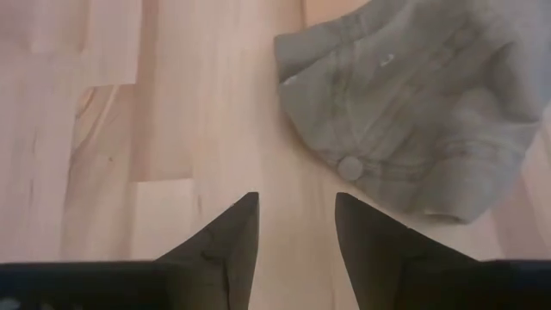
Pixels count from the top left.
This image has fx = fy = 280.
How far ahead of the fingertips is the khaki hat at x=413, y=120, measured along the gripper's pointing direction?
85 millimetres.

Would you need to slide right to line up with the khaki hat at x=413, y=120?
Yes.

